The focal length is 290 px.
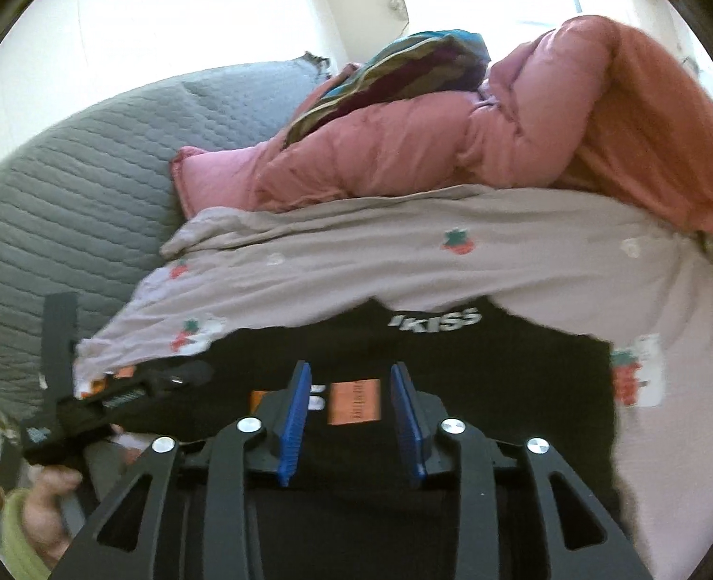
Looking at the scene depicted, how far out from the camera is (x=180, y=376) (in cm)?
16.9

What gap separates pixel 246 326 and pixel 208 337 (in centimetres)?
6.6

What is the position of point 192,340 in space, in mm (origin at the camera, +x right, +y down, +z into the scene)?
(-246, 75, 385)

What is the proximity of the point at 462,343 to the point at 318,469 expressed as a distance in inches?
6.94

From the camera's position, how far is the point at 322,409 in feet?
0.809

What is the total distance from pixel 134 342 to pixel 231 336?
9.93 inches

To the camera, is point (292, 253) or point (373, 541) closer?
point (373, 541)

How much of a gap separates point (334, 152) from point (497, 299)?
38.1cm

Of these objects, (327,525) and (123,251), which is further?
(123,251)

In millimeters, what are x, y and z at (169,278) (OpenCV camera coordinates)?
(-422, -29, 561)

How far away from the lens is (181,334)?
401 mm

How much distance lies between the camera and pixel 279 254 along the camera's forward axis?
20.24 inches

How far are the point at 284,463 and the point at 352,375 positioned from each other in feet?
0.689

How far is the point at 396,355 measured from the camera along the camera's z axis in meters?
0.278

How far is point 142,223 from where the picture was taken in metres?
0.622

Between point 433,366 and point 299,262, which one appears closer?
point 433,366

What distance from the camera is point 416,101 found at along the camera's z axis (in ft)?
1.527

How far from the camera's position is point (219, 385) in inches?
11.54

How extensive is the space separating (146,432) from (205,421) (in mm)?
104

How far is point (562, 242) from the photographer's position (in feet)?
1.117

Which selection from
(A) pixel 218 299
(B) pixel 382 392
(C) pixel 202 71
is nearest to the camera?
(B) pixel 382 392

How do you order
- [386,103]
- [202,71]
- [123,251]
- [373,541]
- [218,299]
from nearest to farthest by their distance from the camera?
[373,541] → [218,299] → [386,103] → [123,251] → [202,71]

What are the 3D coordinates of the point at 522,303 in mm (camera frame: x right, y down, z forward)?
(185, 14, 286)
